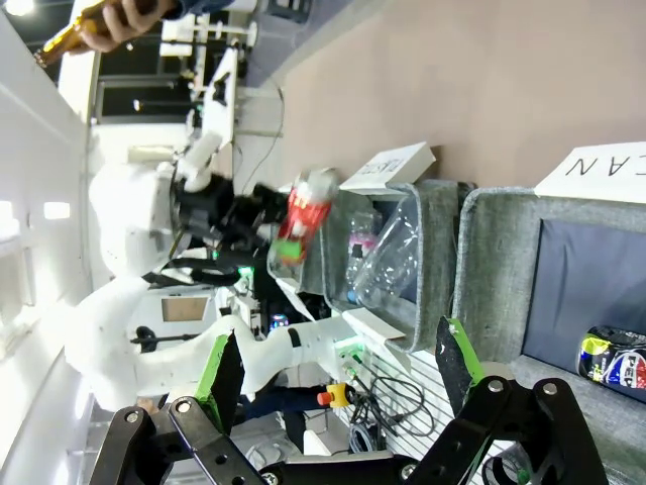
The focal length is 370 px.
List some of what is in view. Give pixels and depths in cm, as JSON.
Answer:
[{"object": "basket", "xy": [505, 263], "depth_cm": 38.0}]

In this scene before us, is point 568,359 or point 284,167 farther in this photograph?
point 284,167

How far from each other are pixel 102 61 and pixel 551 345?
667.6 cm

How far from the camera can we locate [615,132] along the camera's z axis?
0.872ft

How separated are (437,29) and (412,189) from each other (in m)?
0.28

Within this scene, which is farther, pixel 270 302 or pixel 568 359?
pixel 270 302

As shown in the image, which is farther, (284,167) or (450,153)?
(284,167)

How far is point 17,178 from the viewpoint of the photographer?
2331 mm

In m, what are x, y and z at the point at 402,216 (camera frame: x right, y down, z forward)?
(0.129, -0.053, 0.588)

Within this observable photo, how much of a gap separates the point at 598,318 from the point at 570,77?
0.26 metres

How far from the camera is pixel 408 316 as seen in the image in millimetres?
574

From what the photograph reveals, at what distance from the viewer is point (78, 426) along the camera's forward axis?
2920 mm

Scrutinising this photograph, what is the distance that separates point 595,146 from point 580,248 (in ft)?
0.35

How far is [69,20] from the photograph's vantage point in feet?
12.56

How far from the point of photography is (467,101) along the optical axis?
1.460 ft

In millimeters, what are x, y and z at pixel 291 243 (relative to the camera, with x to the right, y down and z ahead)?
(-41, -8, 462)

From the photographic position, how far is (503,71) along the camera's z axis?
38.3 cm

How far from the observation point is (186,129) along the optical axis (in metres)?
5.51
